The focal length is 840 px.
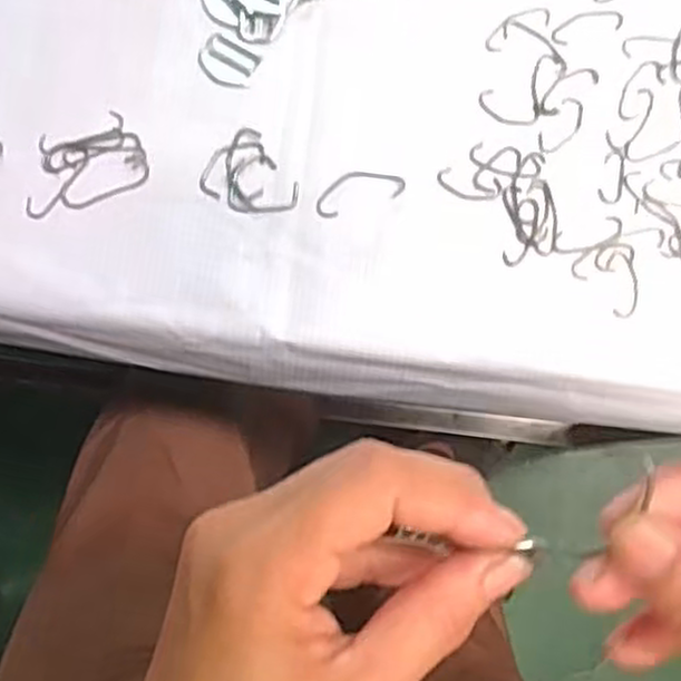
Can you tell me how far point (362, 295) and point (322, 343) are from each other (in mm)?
31

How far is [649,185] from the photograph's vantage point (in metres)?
0.43

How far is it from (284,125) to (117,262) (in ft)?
0.36

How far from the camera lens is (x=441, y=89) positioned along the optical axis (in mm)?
433

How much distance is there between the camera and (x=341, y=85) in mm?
430

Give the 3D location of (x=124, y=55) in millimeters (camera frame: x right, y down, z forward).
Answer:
(-112, -148, 429)

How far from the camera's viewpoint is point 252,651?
0.646ft

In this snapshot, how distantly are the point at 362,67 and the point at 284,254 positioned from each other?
0.352ft

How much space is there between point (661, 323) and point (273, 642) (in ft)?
0.95

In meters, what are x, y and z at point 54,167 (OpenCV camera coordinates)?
(-0.146, -0.088, 0.420)

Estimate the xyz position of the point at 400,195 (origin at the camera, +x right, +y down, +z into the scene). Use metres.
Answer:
(0.030, -0.073, 0.423)

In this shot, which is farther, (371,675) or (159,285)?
(159,285)

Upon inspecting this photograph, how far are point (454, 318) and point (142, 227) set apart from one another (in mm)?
162

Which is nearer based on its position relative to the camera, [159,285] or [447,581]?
[447,581]

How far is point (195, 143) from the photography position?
422mm

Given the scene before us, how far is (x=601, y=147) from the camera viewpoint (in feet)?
1.41

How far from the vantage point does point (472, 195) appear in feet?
1.39

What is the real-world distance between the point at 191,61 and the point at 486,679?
19.92 inches

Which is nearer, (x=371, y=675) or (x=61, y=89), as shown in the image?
(x=371, y=675)

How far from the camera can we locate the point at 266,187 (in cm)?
42.2

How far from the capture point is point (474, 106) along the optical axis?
0.43 meters
